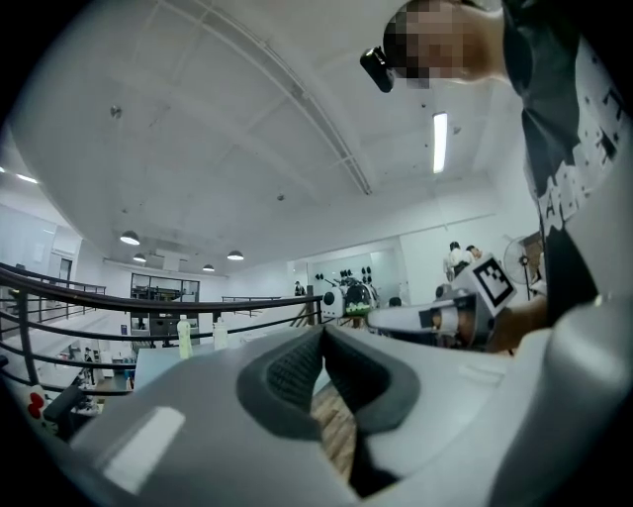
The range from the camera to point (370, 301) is 1.9 m.
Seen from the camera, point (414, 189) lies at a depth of 3.2 m.
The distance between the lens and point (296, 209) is 4.6 m.
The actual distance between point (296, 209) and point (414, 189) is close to 3.4 m.
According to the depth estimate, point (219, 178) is 2.9 m from the camera.
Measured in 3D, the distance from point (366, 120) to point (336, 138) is 0.6 m.
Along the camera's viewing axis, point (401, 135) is 2.2 m out.
